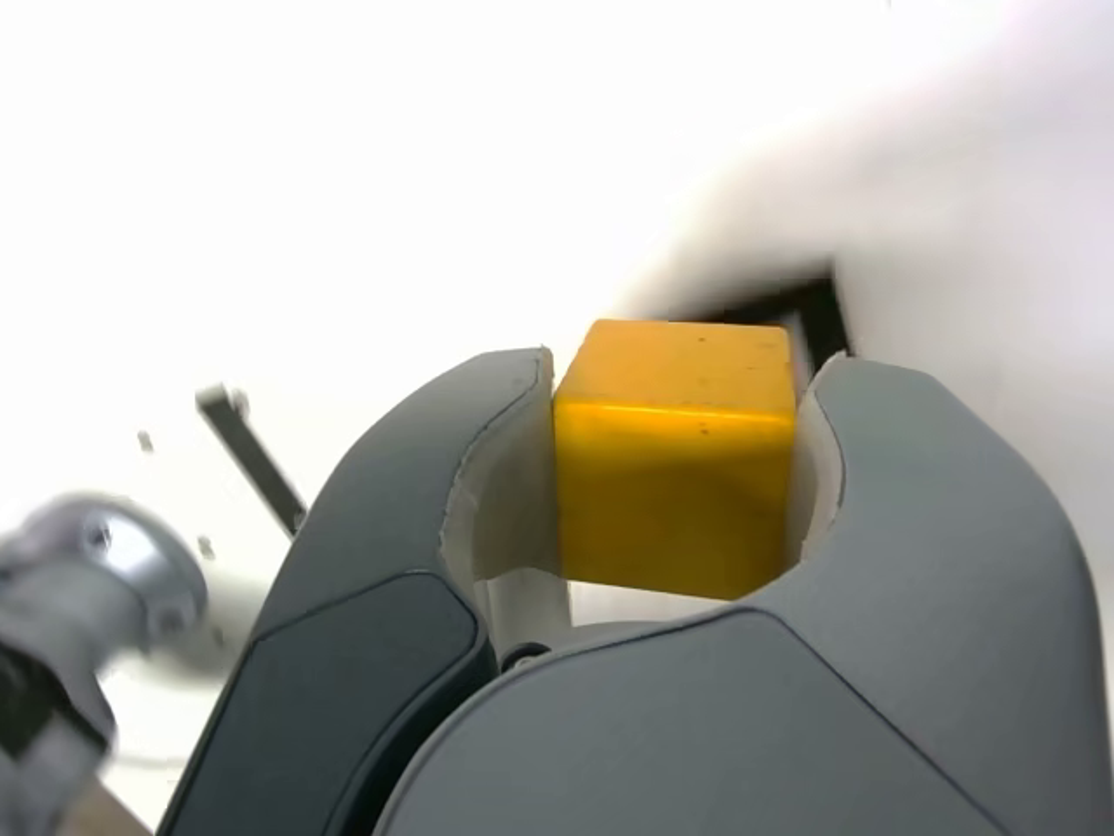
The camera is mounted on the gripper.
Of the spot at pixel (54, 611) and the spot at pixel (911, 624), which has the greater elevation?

spot at pixel (911, 624)

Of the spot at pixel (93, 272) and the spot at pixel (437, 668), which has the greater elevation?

spot at pixel (437, 668)

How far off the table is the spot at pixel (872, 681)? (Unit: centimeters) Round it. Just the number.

22

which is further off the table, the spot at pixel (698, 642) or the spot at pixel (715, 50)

spot at pixel (698, 642)

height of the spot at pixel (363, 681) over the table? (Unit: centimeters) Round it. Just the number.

22

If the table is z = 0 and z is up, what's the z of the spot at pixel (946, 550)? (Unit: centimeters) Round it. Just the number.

21

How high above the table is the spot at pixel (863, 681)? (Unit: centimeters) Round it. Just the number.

22

